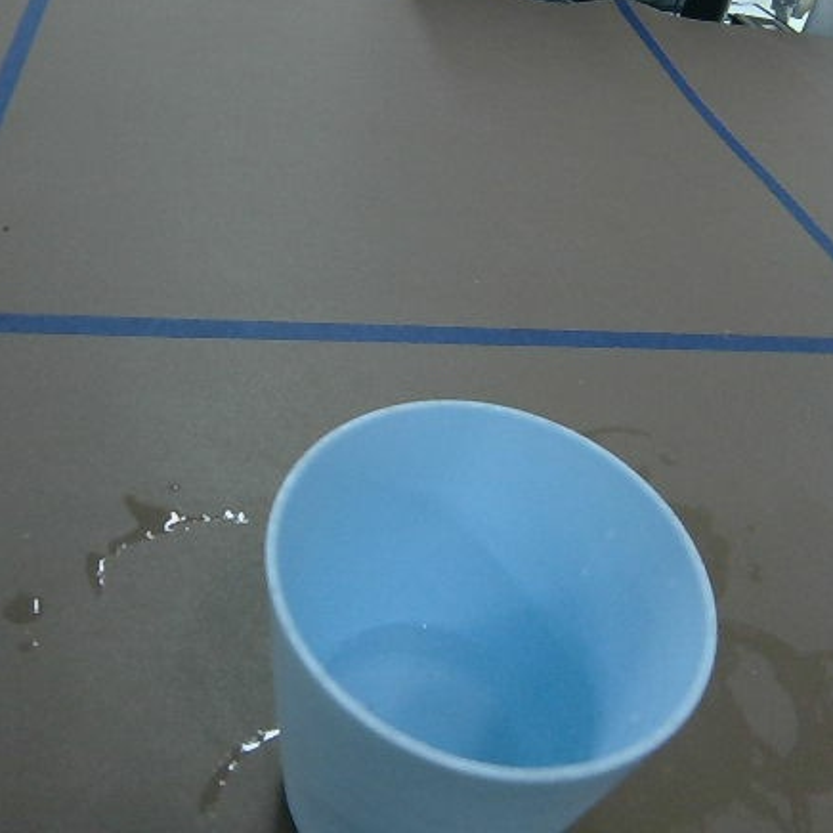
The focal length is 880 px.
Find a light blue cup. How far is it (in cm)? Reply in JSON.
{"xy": [491, 491], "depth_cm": 18.6}
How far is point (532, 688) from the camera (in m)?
0.199
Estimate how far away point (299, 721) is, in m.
0.143
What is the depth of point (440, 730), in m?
0.205
